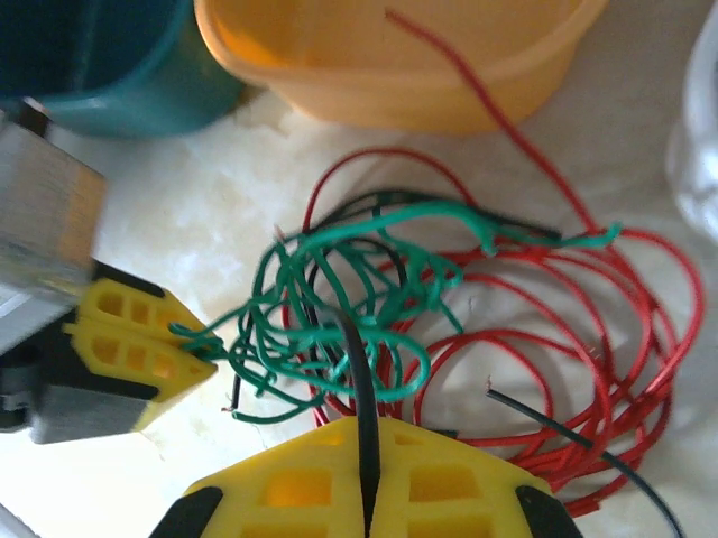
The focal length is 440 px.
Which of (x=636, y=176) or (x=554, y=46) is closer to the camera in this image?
(x=554, y=46)

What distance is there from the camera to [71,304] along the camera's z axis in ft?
0.34

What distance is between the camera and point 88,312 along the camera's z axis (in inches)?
6.13

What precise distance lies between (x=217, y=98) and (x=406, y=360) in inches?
6.58

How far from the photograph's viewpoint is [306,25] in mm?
238

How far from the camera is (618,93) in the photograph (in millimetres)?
188

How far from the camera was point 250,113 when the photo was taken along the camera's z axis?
0.25 meters

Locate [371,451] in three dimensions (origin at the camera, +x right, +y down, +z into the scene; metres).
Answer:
(0.002, 0.028, 0.069)

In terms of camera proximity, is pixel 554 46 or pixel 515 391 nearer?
pixel 554 46

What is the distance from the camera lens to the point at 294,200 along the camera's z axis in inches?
9.14

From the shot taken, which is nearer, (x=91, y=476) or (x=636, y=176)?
(x=636, y=176)

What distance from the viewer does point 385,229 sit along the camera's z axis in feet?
0.70

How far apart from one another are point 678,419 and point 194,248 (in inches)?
9.42

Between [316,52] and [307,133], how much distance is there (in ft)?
0.15

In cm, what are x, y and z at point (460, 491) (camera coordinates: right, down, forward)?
(1.6, 3.4, 6.9)

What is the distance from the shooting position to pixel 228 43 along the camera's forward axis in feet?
0.62

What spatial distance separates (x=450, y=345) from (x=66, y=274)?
0.15 meters

